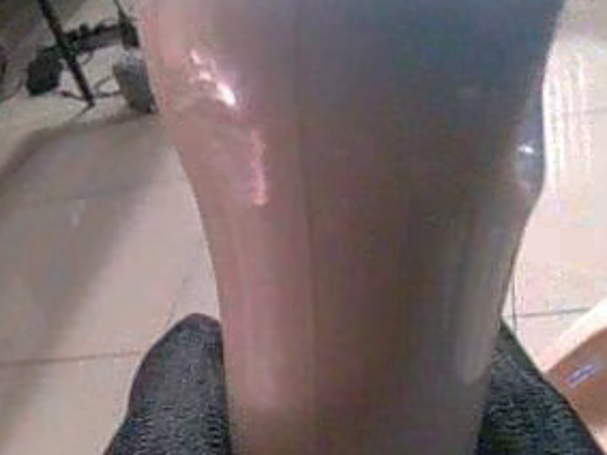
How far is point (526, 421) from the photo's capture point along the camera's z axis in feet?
0.24

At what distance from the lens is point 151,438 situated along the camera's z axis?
68 mm

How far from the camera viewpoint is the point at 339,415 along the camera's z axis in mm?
60

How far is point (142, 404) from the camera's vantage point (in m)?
0.07

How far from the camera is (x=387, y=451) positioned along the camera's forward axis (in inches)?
2.41

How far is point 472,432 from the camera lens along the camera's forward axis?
0.07 metres
